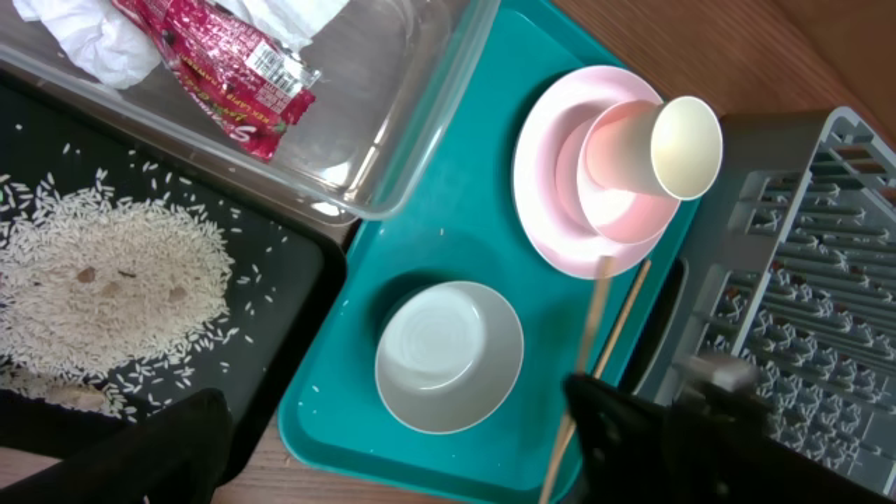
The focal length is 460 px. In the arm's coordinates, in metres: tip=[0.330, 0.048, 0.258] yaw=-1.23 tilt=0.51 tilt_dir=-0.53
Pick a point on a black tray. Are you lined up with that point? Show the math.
Black tray: at (303, 273)
Going straight down, the gripper lands at: (308, 253)
Offset right in the image ≈ -0.004 m
Offset up in the image ≈ -0.014 m
Image right, in the arm's axes = (cos(yaw), sin(yaw)) = (cos(-1.23), sin(-1.23)) = (0.334, -0.942)
Image up, in the arm's axes = (-sin(yaw), cos(yaw)) = (0.942, 0.334)
Move = offset right * image right + offset up * image up = -0.004 * (0.334, -0.942) + (-0.014) * (0.942, 0.334) = (-0.015, -0.001) m
Goal = tip + move = (0.330, 0.048) + (-0.015, -0.001) = (0.315, 0.047) m
Length of the move = sqrt((-0.015)^2 + (-0.001)^2) = 0.015 m
Lined up (within 0.02 m)? 0.015 < 0.02, so yes
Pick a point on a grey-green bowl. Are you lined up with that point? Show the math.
Grey-green bowl: at (448, 356)
Going straight down, the gripper lands at: (308, 253)
Offset right in the image ≈ 0.113 m
Offset up in the image ≈ -0.093 m
Image right, in the arm's axes = (cos(yaw), sin(yaw)) = (cos(-1.23), sin(-1.23)) = (0.334, -0.942)
Image up, in the arm's axes = (-sin(yaw), cos(yaw)) = (0.942, 0.334)
Move = offset right * image right + offset up * image up = 0.113 * (0.334, -0.942) + (-0.093) * (0.942, 0.334) = (-0.050, -0.138) m
Goal = tip + move = (0.330, 0.048) + (-0.050, -0.138) = (0.280, -0.090) m
Length of the move = sqrt((-0.050)^2 + (-0.138)^2) = 0.147 m
Lined up (within 0.02 m)? 0.147 >= 0.02, so no
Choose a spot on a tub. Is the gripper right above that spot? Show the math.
Tub: at (419, 84)
Going straight down, the gripper lands at: (308, 253)
Offset right in the image ≈ 0.083 m
Offset up in the image ≈ 0.126 m
Image right, in the arm's axes = (cos(yaw), sin(yaw)) = (cos(-1.23), sin(-1.23)) = (0.334, -0.942)
Image up, in the arm's axes = (-sin(yaw), cos(yaw)) = (0.942, 0.334)
Move = offset right * image right + offset up * image up = 0.083 * (0.334, -0.942) + 0.126 * (0.942, 0.334) = (0.146, -0.036) m
Goal = tip + move = (0.330, 0.048) + (0.146, -0.036) = (0.476, 0.012) m
Length of the move = sqrt(0.146^2 + (-0.036)^2) = 0.150 m
Lined up (within 0.02 m)? 0.150 >= 0.02, so no
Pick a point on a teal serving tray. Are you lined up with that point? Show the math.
Teal serving tray: at (419, 266)
Going straight down, the gripper lands at: (308, 253)
Offset right in the image ≈ 0.086 m
Offset up in the image ≈ -0.015 m
Image right, in the arm's axes = (cos(yaw), sin(yaw)) = (cos(-1.23), sin(-1.23)) = (0.334, -0.942)
Image up, in the arm's axes = (-sin(yaw), cos(yaw)) = (0.942, 0.334)
Move = offset right * image right + offset up * image up = 0.086 * (0.334, -0.942) + (-0.015) * (0.942, 0.334) = (0.015, -0.086) m
Goal = tip + move = (0.330, 0.048) + (0.015, -0.086) = (0.345, -0.038) m
Length of the move = sqrt(0.015^2 + (-0.086)^2) = 0.087 m
Lined up (within 0.02 m)? 0.087 >= 0.02, so no
